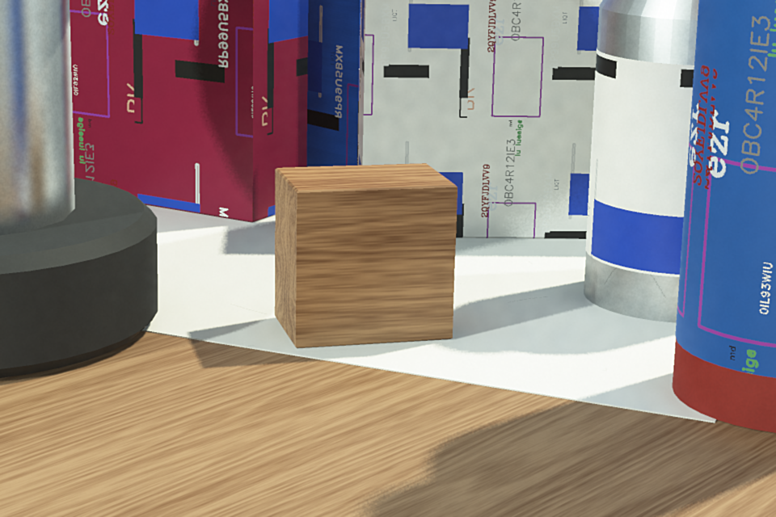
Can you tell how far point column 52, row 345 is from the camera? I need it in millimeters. Around 469 mm
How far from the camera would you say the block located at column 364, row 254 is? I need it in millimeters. Around 496 mm
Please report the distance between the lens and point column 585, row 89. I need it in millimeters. Around 618 mm
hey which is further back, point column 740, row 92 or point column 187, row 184 Point column 187, row 184
